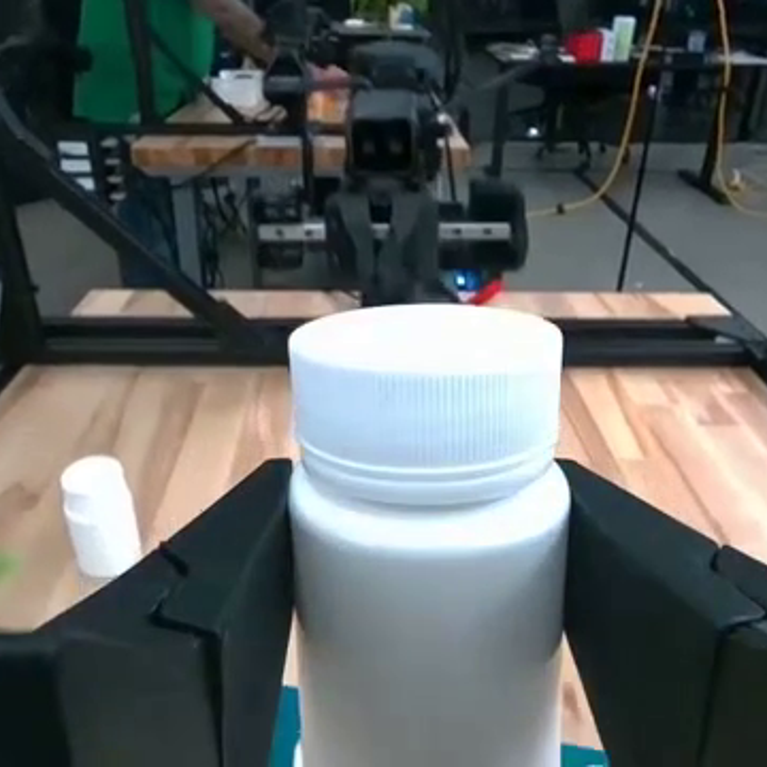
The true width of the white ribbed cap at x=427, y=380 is 3 centimeters.
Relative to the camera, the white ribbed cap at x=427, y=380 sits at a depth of 7 centimeters.
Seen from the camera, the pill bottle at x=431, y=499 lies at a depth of 8 centimeters.
